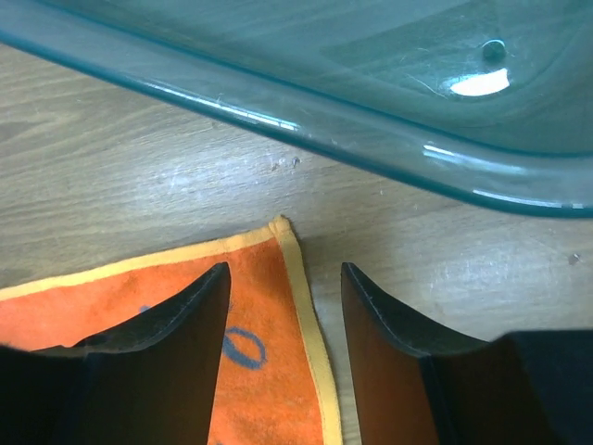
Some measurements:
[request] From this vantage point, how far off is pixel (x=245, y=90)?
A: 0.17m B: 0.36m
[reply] A
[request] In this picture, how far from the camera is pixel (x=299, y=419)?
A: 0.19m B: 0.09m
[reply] A
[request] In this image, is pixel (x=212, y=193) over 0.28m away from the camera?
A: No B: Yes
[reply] A
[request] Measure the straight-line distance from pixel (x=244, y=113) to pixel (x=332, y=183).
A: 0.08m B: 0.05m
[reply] B
